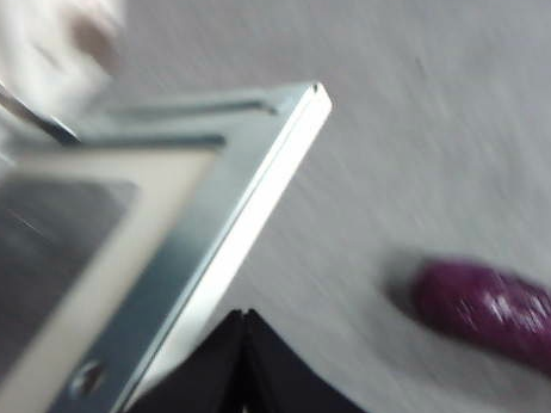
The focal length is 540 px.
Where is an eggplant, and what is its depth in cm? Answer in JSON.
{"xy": [481, 304], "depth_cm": 25.2}
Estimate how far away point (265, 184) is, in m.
0.13
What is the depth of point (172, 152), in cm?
16.4
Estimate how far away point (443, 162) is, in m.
0.32
